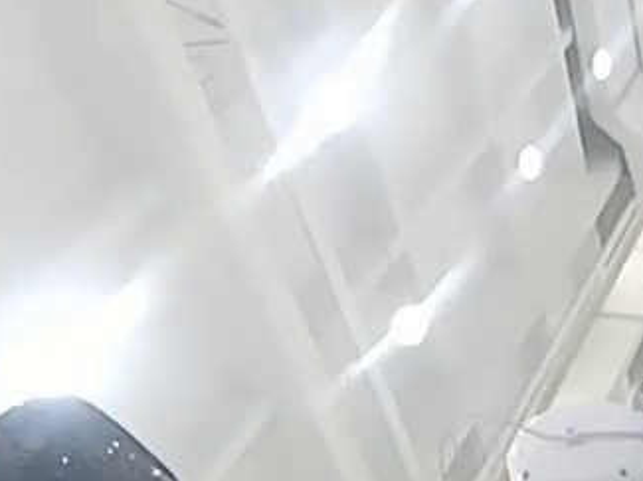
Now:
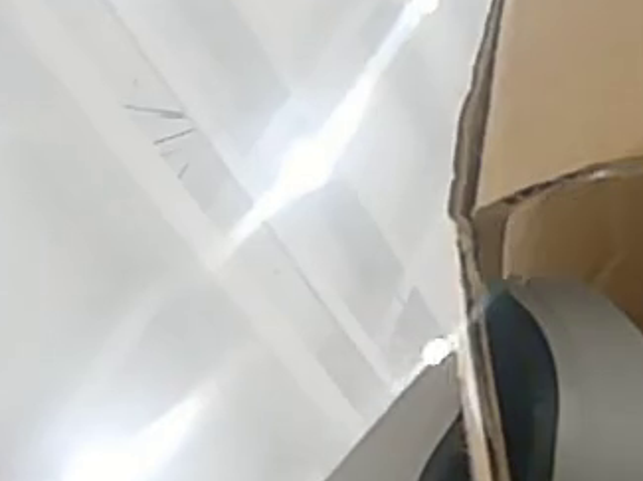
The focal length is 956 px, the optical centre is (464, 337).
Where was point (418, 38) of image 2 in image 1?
[473, 10]
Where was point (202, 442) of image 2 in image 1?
[163, 354]
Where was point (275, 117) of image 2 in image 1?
[311, 53]
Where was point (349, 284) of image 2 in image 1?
[342, 235]
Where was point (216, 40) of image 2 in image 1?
out of view
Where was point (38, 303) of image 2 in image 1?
[34, 177]
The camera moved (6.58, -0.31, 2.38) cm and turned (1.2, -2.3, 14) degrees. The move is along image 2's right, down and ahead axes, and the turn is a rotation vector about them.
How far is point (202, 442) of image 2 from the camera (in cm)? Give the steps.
In image 1: (163, 354)
Lens distortion: too large to triangulate
Depth by eye ≈ 446.1 cm
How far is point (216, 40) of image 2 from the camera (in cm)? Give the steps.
In image 1: out of view, so can't triangulate
Depth by eye ≈ 479.9 cm
